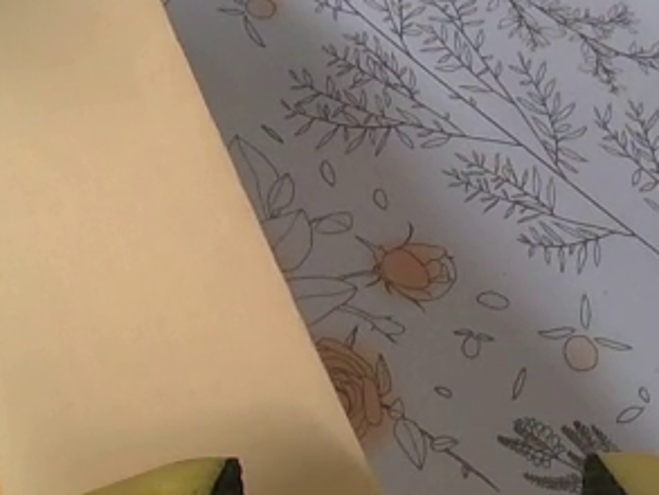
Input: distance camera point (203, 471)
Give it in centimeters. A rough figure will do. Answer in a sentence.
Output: Measured from the camera, point (203, 471) is 9 centimeters away.
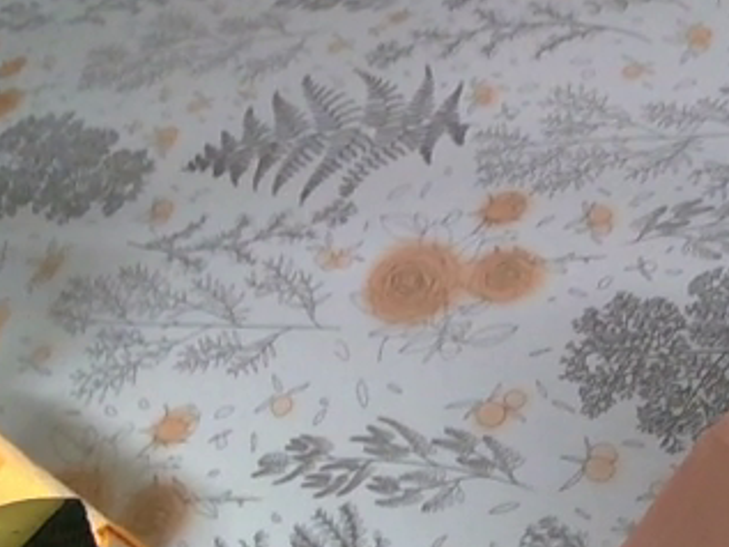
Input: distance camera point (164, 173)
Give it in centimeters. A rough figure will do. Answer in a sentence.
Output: Measured from the camera, point (164, 173) is 50 centimeters away.
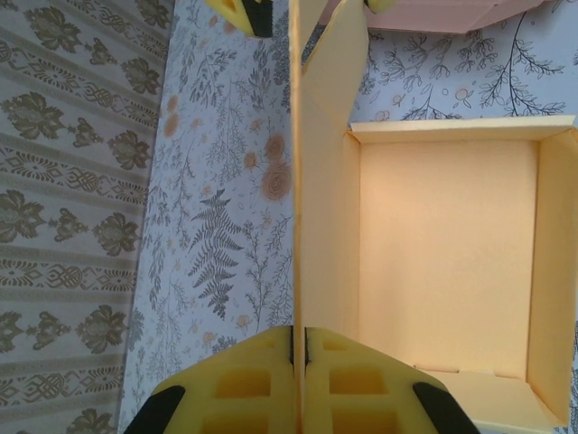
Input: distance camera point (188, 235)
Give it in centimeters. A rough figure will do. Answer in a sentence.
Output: Measured from the camera, point (188, 235) is 47 centimeters away.
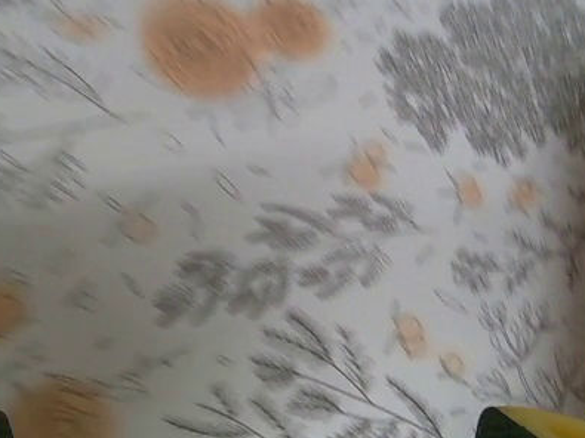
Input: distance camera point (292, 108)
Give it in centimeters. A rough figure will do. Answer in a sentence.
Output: Measured from the camera, point (292, 108) is 22 centimeters away.
